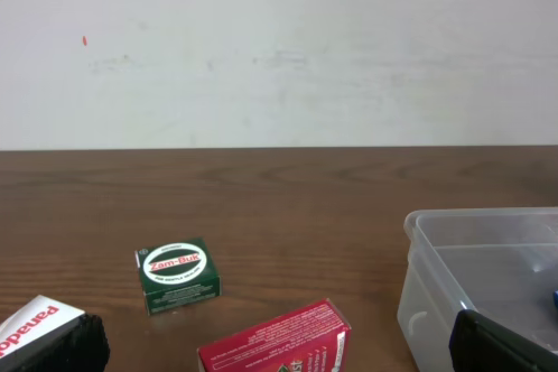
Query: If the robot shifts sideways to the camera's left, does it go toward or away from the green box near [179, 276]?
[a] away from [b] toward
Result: b
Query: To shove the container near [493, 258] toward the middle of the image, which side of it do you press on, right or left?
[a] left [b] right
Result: b
